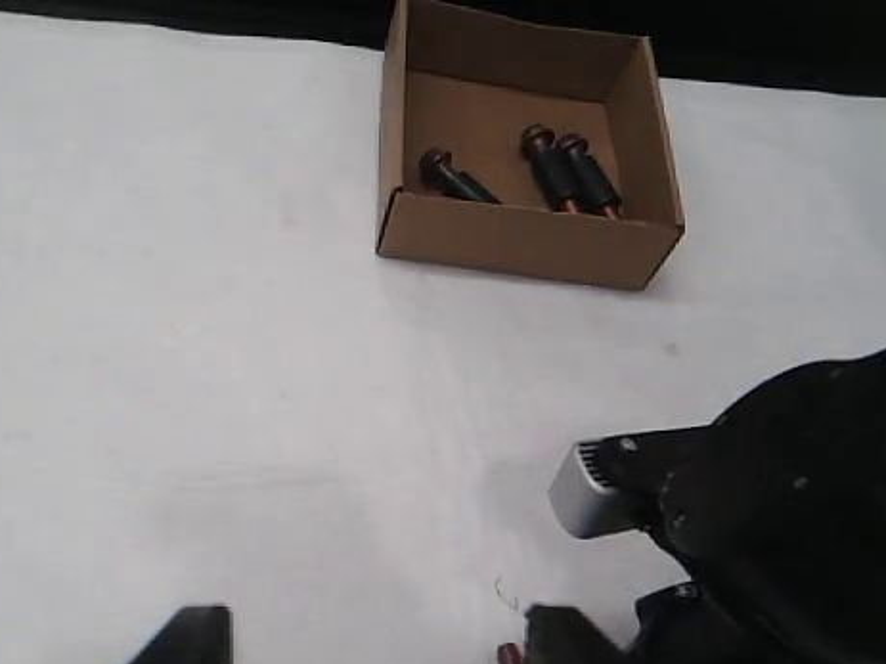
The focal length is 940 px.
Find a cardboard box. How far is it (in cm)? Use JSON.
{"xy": [469, 75], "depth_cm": 58.4}
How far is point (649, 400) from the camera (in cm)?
48.9
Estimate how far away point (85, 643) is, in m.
0.377
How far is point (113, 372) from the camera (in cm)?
44.3
